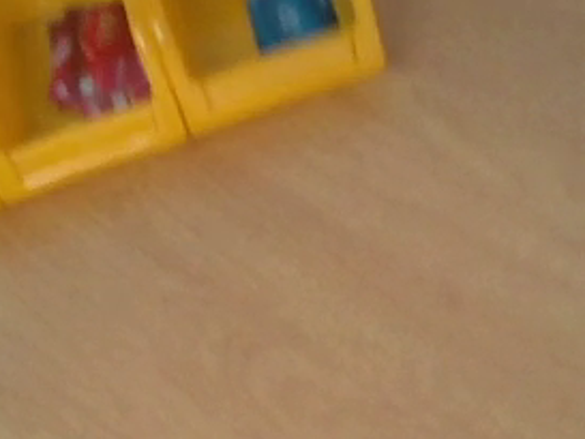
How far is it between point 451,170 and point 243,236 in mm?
124

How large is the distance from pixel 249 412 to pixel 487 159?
0.19 meters

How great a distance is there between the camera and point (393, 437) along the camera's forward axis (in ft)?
1.36

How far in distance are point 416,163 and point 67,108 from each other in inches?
9.16

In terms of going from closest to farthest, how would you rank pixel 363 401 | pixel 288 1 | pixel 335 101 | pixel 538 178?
1. pixel 363 401
2. pixel 538 178
3. pixel 335 101
4. pixel 288 1

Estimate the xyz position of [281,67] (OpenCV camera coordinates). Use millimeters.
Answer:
(-6, -85, 492)

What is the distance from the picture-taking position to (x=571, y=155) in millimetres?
473

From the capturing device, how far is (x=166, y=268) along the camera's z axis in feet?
1.61

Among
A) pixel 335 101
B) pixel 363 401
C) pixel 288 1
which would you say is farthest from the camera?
pixel 288 1

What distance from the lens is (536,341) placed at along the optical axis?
425 mm

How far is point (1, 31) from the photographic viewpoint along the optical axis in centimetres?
58.0

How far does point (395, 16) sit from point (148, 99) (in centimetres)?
16.7

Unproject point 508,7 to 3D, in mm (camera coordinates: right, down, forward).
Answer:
(131, -127, 532)

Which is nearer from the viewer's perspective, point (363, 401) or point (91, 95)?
point (363, 401)

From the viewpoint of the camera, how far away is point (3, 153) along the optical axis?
1.642ft

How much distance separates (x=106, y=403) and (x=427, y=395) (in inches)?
6.89

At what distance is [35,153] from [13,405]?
0.15 meters

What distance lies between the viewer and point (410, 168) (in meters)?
0.49

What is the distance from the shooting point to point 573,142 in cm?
47.7

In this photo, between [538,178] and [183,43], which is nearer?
[538,178]

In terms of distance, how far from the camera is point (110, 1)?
598mm

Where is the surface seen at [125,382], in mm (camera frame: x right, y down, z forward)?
(-93, 90, 460)

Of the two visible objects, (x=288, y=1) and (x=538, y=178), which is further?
(x=288, y=1)
